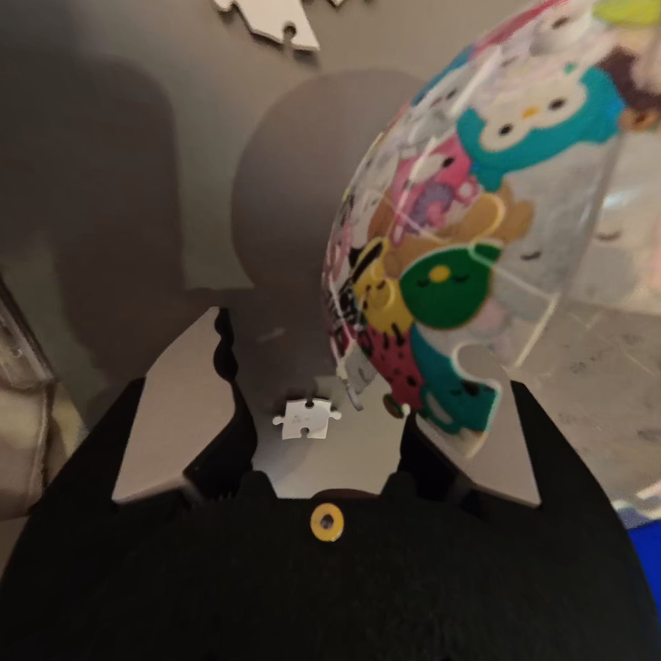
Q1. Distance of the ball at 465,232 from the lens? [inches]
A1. 1.6 in

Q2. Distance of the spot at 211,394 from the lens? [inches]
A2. 3.1 in

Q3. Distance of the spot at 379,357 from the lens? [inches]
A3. 2.4 in

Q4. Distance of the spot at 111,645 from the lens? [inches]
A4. 1.4 in

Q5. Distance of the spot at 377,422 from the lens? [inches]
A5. 7.0 in

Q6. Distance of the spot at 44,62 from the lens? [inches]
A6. 4.0 in

